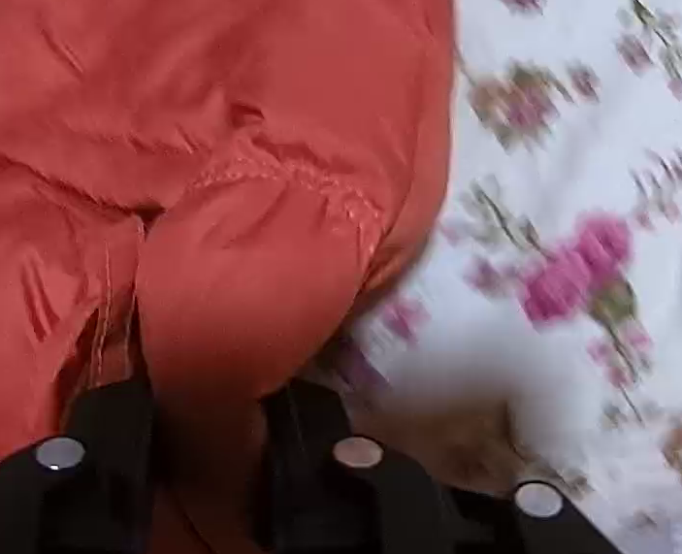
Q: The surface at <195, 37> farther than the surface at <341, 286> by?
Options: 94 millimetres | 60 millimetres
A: 60 millimetres
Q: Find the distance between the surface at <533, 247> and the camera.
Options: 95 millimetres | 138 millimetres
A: 138 millimetres
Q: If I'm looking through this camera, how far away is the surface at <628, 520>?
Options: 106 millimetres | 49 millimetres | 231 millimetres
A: 106 millimetres
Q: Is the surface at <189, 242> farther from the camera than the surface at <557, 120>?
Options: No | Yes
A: No
